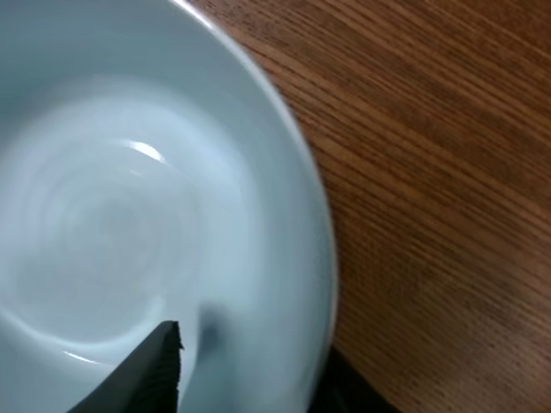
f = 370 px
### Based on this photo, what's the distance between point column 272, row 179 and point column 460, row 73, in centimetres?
6.4 cm.

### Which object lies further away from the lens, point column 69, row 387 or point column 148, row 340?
Point column 69, row 387.

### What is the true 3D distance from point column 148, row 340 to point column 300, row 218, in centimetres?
5.2 cm.

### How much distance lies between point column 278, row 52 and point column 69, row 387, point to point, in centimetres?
11.9 cm.

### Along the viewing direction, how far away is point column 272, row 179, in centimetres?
10.5 cm.

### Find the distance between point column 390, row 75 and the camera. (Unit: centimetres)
11.4 cm.

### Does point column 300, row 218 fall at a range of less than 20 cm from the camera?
Yes.

